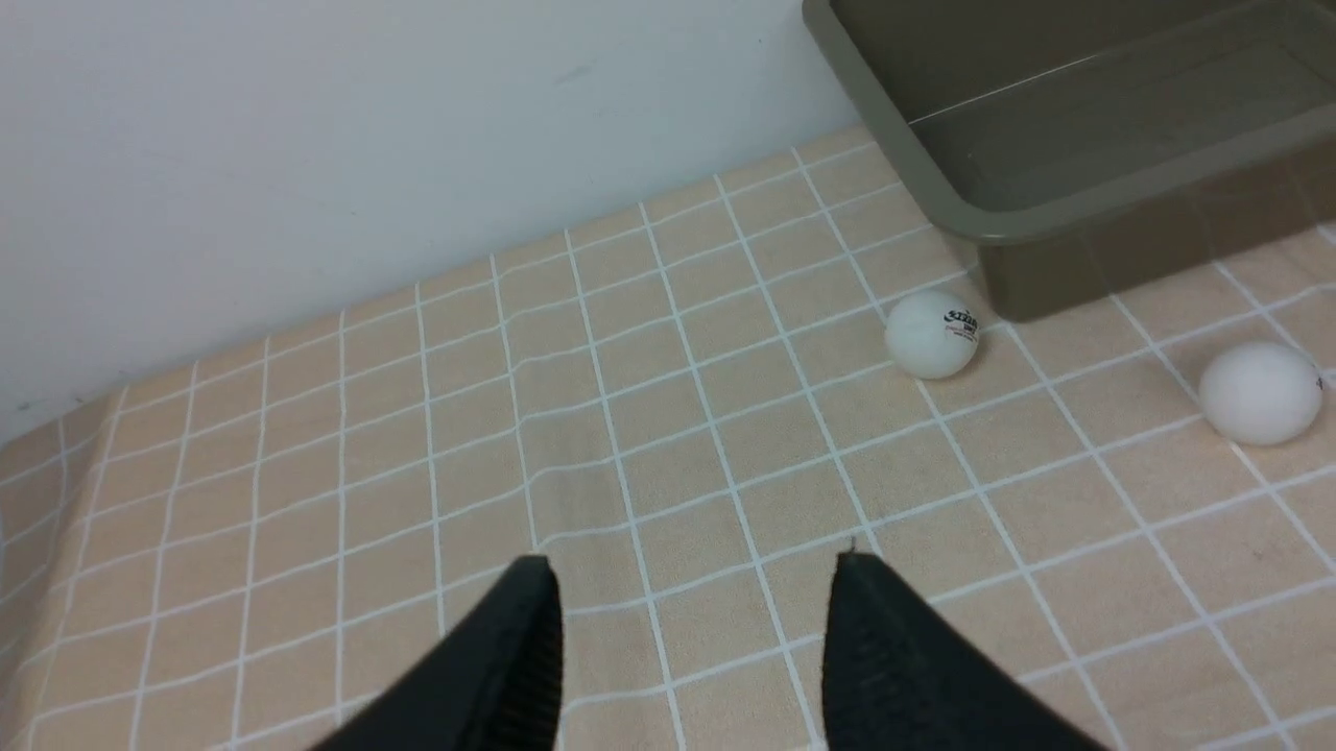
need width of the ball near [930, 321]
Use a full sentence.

The estimated width of the ball near [930, 321] is 0.038 m.

